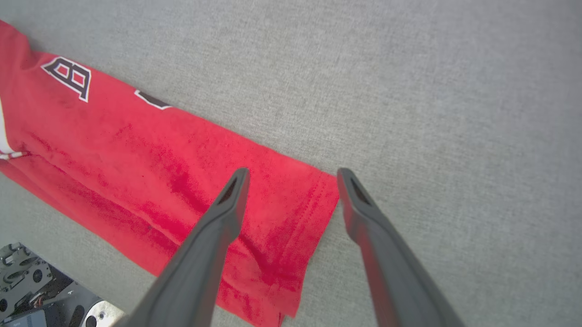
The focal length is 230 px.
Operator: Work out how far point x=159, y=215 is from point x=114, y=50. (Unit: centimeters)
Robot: 17.0 cm.
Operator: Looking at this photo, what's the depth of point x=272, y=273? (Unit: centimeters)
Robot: 15.6 cm.
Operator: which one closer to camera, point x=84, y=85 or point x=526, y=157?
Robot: Point x=526, y=157.
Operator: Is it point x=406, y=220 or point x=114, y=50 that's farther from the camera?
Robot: Point x=114, y=50.
